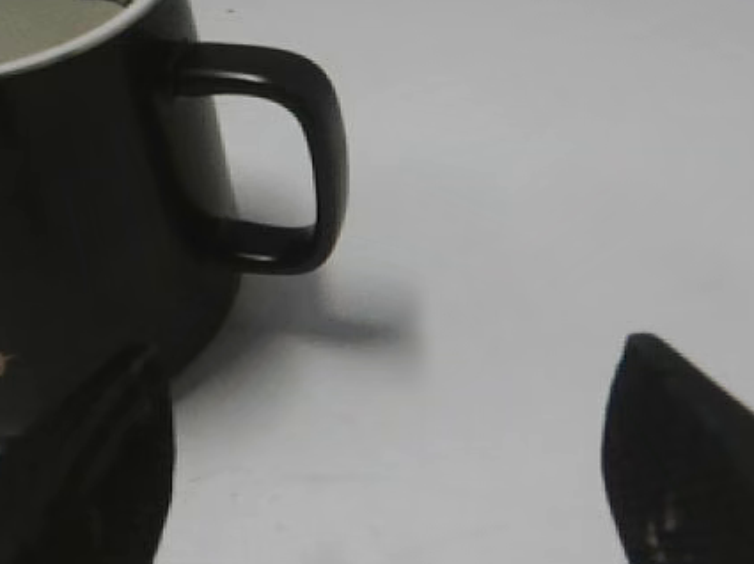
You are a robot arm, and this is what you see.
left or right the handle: left
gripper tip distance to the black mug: 3 in
